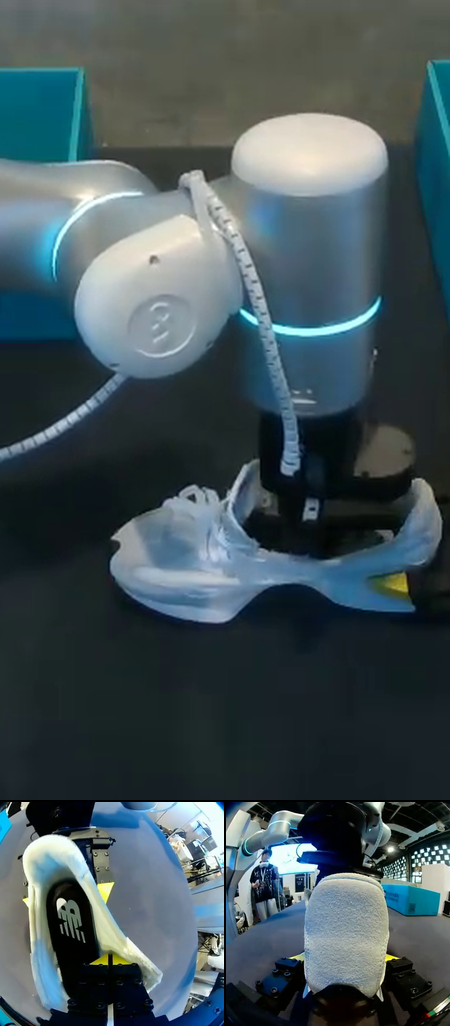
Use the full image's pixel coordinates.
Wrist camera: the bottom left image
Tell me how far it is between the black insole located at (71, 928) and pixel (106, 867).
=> Approx. 0.083 m
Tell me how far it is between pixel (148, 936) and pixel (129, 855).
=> Approx. 0.181 m
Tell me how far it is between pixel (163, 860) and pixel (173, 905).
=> Approx. 0.135 m
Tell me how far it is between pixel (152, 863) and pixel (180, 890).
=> Approx. 0.112 m
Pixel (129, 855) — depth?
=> Approx. 0.193 m
